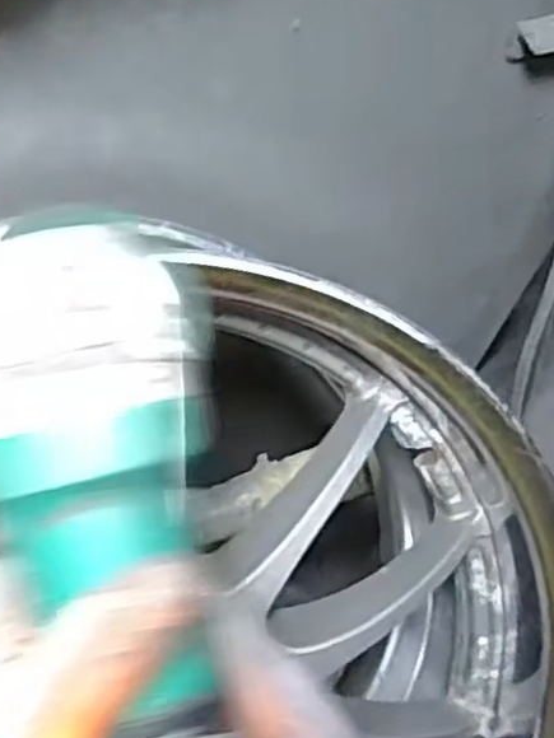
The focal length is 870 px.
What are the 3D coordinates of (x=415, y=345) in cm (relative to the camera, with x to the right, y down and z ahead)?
(6.2, -1.1, 40.1)

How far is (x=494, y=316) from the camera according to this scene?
946mm

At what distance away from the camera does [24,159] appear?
1.890ft

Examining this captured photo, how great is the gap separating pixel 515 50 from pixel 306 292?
351 mm

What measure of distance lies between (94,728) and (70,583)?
1.91 inches

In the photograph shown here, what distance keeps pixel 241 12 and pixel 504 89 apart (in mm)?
234

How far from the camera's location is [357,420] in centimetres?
44.6

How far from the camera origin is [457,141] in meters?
0.698

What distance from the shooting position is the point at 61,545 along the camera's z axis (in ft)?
0.854

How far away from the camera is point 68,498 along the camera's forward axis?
0.855 ft

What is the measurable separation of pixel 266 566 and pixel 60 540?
0.561ft

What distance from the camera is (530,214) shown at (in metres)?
0.828

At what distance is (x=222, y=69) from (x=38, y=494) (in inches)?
15.19

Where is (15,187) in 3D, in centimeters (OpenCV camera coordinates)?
(-18.3, -12.7, 59.2)

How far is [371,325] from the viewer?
1.281 ft

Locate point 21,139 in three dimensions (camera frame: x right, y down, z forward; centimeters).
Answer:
(-17.0, -15.3, 56.0)

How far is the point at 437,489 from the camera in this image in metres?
0.486
